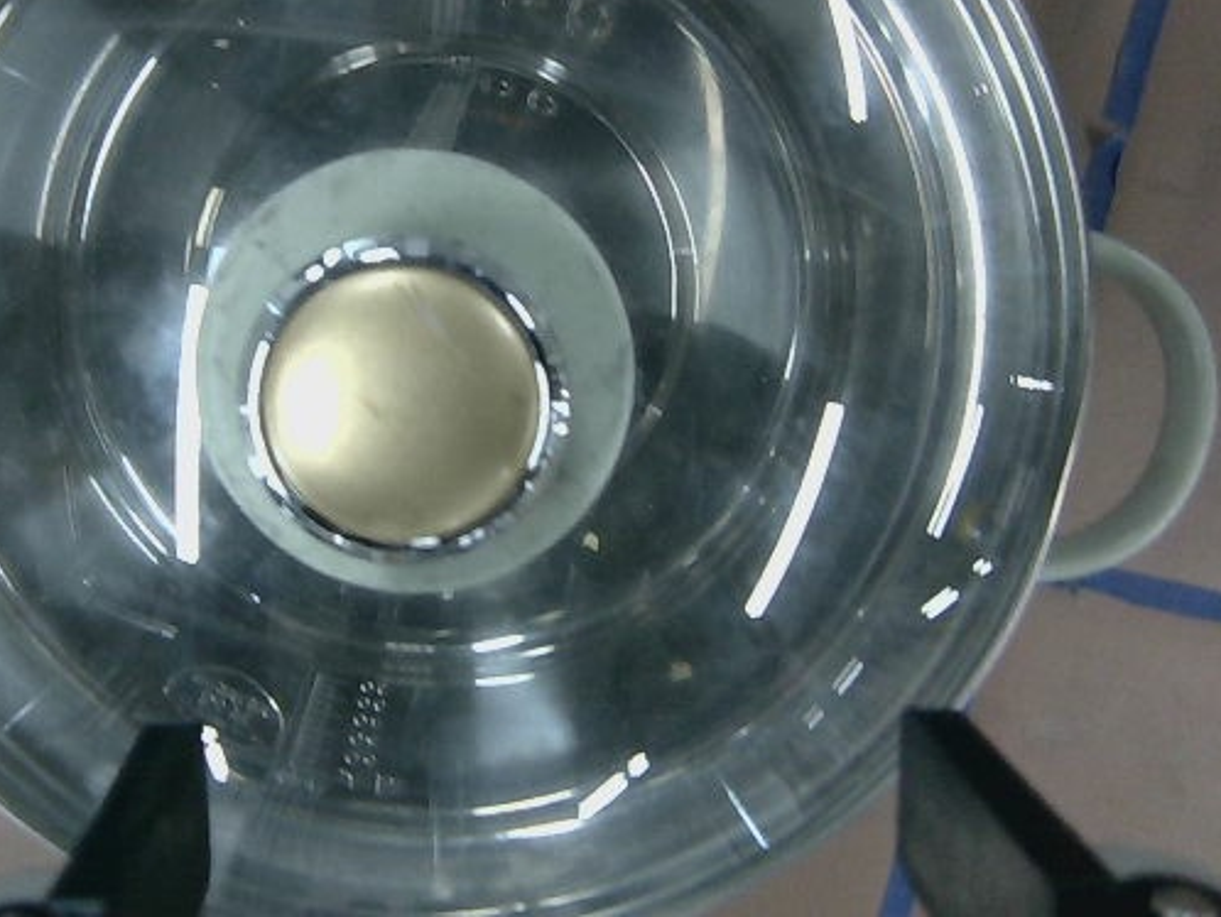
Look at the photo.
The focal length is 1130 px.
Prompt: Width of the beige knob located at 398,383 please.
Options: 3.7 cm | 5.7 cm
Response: 3.7 cm

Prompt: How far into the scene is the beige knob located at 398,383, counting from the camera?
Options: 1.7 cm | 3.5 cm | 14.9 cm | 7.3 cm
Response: 14.9 cm

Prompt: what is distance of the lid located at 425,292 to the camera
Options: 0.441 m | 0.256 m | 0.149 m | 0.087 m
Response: 0.149 m

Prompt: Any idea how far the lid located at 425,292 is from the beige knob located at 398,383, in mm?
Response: 12 mm

